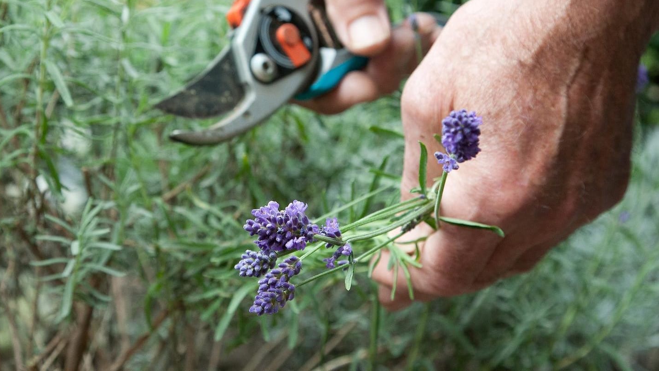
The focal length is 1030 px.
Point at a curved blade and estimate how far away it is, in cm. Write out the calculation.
Position in the image: (208, 91)
Endpoints: (169, 113), (238, 73)
Size in the image = √((238 − 169)² + (113 − 73)²) = 80 px
Real size ≈ 4.8 cm
Distance from the camera = focal length × real size / size in the image = 1030 × 4.8 / 80 = 61.8 cm
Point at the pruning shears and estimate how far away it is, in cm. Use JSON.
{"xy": [271, 55], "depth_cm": 62.8}
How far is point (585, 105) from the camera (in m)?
0.537
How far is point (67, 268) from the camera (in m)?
0.575
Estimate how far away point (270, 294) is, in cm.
43.8
